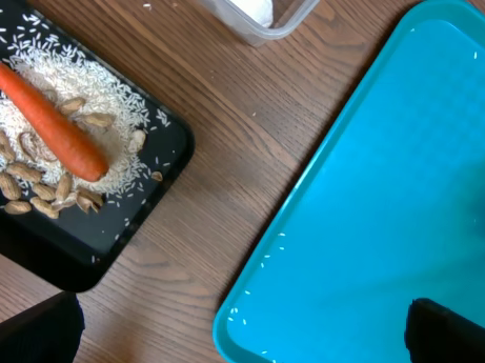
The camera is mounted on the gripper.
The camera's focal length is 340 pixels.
- jaw tip to the teal tray near [395, 232] distance: 30.1 cm.
- jaw tips to the black tray near [67, 248] forward along the gripper's pointing direction: 19.9 cm.
- the black tray near [67, 248] side relative to gripper (left/right): Left.
- remaining stroke from the gripper tips to the carrot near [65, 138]: 19.6 cm.
